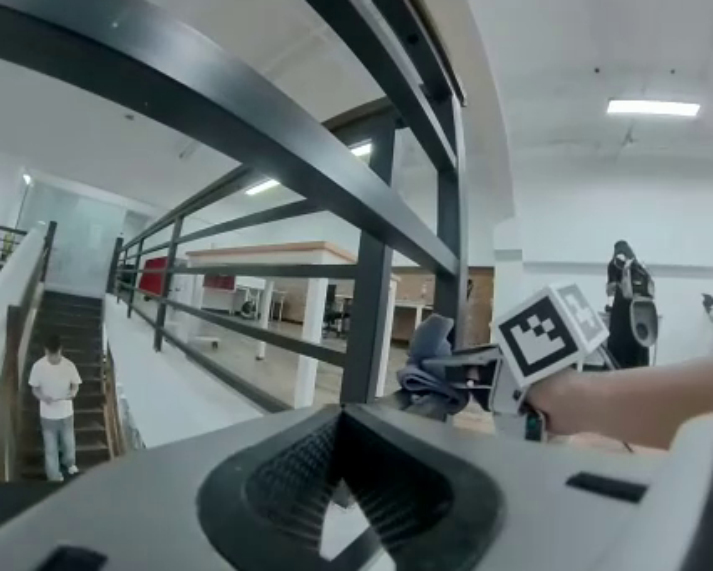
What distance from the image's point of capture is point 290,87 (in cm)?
302.2

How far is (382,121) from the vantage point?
21.49 inches

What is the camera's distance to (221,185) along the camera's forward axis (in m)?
0.983

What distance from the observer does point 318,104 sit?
332.6 cm

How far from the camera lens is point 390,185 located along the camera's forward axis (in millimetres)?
519

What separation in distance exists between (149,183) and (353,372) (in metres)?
6.558

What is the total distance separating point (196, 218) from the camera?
5.415 meters

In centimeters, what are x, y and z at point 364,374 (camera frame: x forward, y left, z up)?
(47.2, -1.5, -17.0)

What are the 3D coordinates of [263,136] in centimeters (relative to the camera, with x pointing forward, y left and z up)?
(13.7, 5.7, 9.3)

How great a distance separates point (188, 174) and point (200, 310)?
594.2cm

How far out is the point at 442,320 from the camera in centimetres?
31.4

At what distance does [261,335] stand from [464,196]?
0.625 meters

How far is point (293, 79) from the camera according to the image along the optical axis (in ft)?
9.408

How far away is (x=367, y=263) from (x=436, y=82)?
387 mm

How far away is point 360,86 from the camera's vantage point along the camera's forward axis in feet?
9.589

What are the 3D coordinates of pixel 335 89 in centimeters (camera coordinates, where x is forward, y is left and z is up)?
(301.9, 26.6, 276.2)
